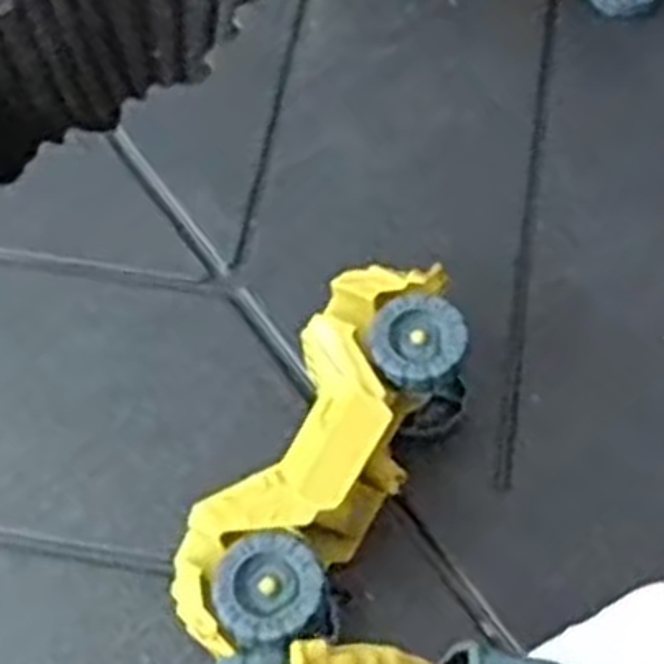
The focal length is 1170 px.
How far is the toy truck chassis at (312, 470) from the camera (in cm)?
46.3
